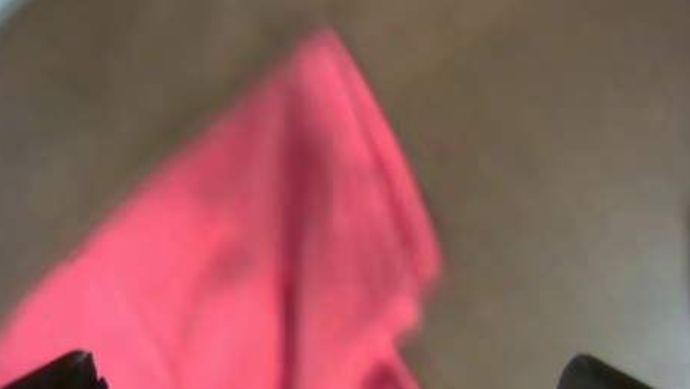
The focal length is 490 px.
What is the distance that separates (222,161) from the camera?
21.7 centimetres

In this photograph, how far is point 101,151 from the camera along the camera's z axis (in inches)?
9.16

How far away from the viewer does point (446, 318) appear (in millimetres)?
200

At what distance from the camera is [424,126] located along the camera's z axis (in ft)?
0.647

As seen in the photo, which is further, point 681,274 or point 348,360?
point 348,360

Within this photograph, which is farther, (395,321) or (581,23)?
(395,321)

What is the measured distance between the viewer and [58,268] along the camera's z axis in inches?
9.54

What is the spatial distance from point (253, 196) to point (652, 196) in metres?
0.155

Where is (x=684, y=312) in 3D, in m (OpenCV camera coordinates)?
(0.122, 0.043, 0.180)

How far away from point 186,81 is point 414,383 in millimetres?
164

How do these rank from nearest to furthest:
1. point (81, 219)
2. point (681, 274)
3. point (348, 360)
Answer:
point (681, 274), point (348, 360), point (81, 219)

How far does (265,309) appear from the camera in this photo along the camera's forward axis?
217mm

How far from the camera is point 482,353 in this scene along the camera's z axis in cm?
19.8

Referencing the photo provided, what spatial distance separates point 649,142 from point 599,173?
20 millimetres

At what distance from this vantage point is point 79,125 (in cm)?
23.5

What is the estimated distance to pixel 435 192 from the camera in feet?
0.649

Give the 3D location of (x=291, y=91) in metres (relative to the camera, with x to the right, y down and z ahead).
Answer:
(-0.023, -0.043, 0.208)

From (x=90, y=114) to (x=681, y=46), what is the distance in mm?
248

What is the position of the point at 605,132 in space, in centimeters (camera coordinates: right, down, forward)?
(9.5, -2.2, 18.3)

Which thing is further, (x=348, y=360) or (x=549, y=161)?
(x=348, y=360)

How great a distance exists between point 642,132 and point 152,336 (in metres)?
0.224

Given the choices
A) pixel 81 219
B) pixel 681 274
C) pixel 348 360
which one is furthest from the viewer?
pixel 81 219

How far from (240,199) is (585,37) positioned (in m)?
0.150
